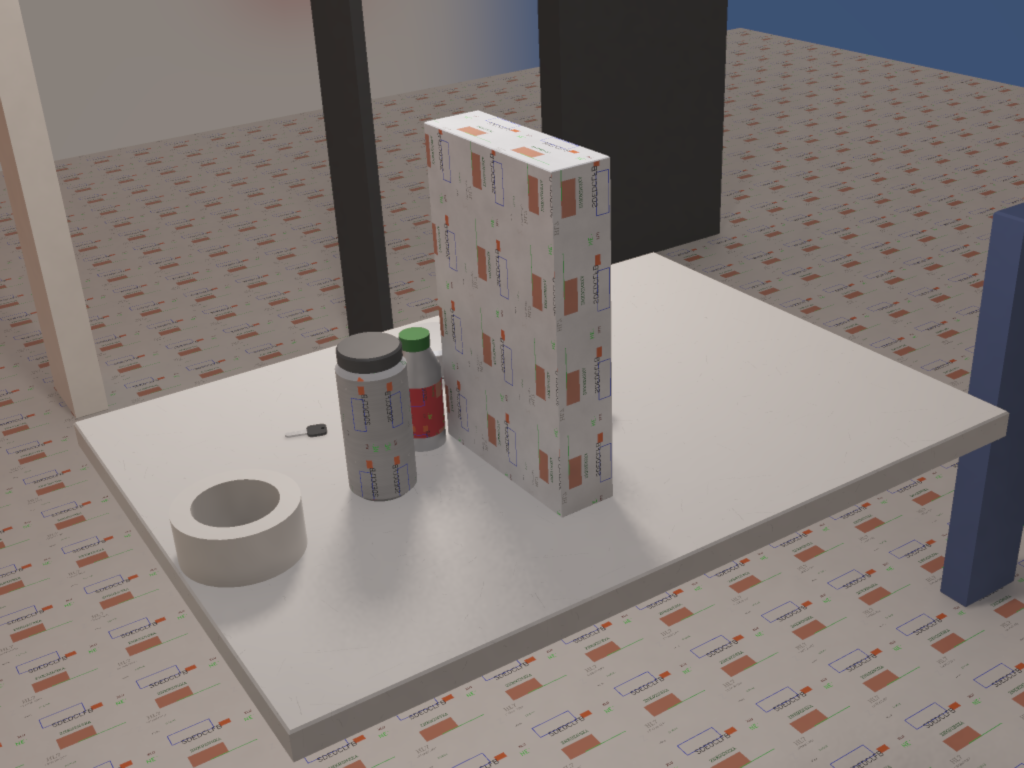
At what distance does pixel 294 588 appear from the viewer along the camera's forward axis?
40.05 inches

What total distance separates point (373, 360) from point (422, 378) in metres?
0.12

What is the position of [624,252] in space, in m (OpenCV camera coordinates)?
(0.359, -0.420, 3.916)

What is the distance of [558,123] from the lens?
3615 millimetres

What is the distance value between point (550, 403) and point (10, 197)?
240.6 cm

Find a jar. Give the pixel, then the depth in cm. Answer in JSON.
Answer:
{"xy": [376, 416], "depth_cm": 108.3}

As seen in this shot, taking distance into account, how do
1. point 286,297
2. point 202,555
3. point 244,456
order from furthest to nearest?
point 286,297 > point 244,456 > point 202,555

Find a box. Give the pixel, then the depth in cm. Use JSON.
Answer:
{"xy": [525, 303], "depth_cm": 103.6}

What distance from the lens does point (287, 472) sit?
1184mm

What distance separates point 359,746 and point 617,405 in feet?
3.42

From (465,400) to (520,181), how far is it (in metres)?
0.27

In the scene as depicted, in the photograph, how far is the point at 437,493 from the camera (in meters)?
1.14

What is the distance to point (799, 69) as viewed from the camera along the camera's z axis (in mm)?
6113

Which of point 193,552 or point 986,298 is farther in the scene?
point 986,298

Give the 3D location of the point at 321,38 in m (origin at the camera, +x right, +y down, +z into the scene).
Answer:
(-0.468, -0.849, 3.014)

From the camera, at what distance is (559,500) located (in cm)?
108.6

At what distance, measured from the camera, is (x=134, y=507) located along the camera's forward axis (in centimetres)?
114.1

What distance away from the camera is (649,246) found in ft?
13.01

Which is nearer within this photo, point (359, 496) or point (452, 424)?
point (359, 496)
